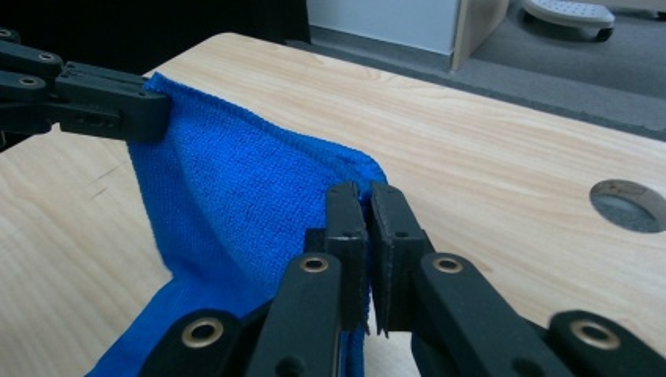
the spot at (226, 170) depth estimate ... 14.2 cm.
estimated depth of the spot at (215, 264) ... 18.9 cm.
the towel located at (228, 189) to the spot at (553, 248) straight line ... 21.5 cm.
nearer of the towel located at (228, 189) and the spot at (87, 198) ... The towel located at (228, 189).
